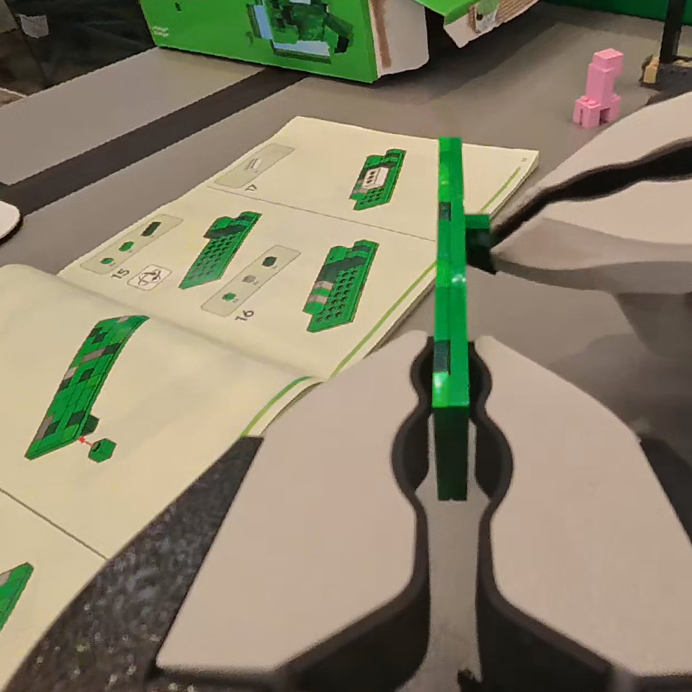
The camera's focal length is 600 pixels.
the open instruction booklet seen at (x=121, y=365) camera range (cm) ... 24.7
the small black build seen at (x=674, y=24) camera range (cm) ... 36.5
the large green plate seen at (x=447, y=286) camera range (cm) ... 12.4
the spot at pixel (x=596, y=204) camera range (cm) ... 14.6
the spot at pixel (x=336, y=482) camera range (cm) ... 8.8
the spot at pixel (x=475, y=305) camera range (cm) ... 26.1
